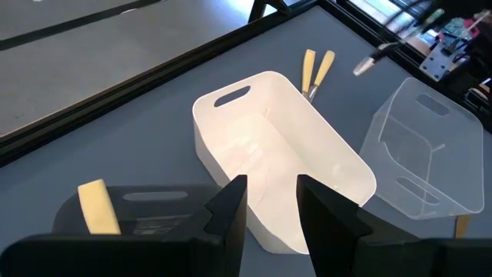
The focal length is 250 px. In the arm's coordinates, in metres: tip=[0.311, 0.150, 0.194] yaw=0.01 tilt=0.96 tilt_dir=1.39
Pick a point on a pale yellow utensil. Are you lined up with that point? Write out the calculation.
Pale yellow utensil: at (98, 211)
Going straight down, the gripper lands at: (210, 256)
Offset right in the picture ≈ -0.098 m
Offset up in the picture ≈ 0.014 m
Picture right, in the arm's axes = (cos(yaw), sin(yaw)) = (cos(0.01), sin(0.01)) = (1.000, 0.010)
Picture up, in the arm's axes = (-sin(yaw), cos(yaw)) = (-0.010, 1.000)
Move = offset right × picture right + offset up × picture up = -0.098 × (1.000, 0.010) + 0.014 × (-0.010, 1.000) = (-0.098, 0.013) m
New position = tip + move = (0.311, 0.150) + (-0.098, 0.013) = (0.213, 0.163) m
Distance to move = √((-0.098)² + 0.013²) = 0.099 m
Lined up (within 0.02 m)? 0.099 ≥ 0.02, so no
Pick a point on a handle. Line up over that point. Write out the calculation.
Handle: at (310, 55)
Going straight down, the gripper lands at: (210, 256)
Offset right in the picture ≈ 0.156 m
Offset up in the picture ≈ 0.357 m
Picture right, in the arm's axes = (cos(yaw), sin(yaw)) = (cos(0.01), sin(0.01)) = (1.000, 0.010)
Picture up, in the arm's axes = (-sin(yaw), cos(yaw)) = (-0.010, 1.000)
Move = offset right × picture right + offset up × picture up = 0.156 × (1.000, 0.010) + 0.357 × (-0.010, 1.000) = (0.152, 0.359) m
New position = tip + move = (0.311, 0.150) + (0.152, 0.359) = (0.463, 0.509) m
Distance to move = √(0.152² + 0.359²) = 0.390 m
Lined up before the move (within 0.02 m)? 0.390 ≥ 0.02, so no
